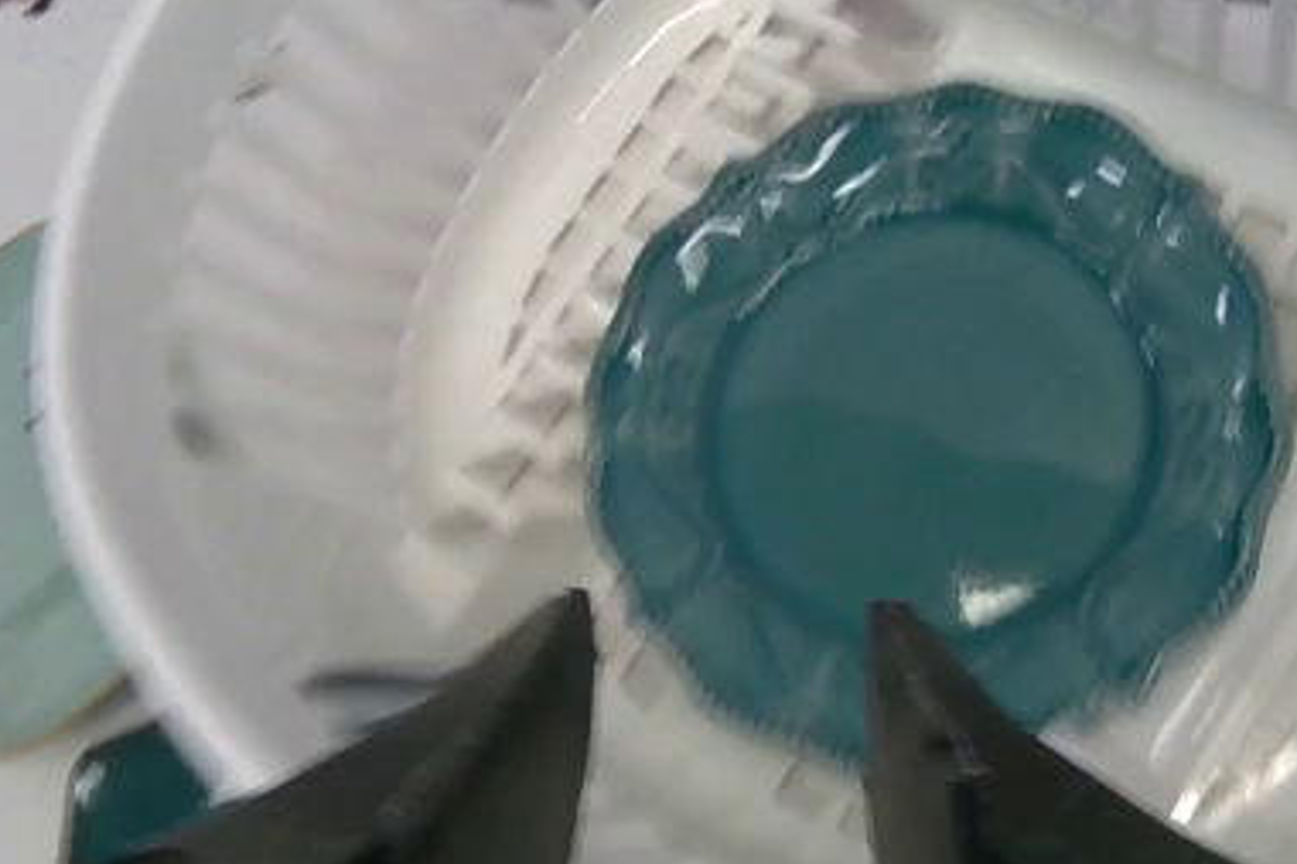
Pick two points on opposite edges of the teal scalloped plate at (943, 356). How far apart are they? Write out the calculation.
True size ~ 19.9 cm
Opposite edges: (590, 485), (1270, 349)
Size in the image = sqrt((1270 - 590)**2 + (485 - 349)**2) = 693 px
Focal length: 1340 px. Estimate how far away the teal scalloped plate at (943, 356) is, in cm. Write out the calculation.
Distance from the camera = focal length * true size / size in the image = 1340 * 19.9 / 693 = 38.5 cm
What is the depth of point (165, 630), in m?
0.309
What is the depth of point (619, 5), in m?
0.494
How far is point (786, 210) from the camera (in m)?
0.419
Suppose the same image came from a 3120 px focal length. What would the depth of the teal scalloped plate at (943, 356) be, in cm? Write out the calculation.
Distance from the camera = focal length * true size / size in the image = 3120 * 19.9 / 693 = 89.6 cm
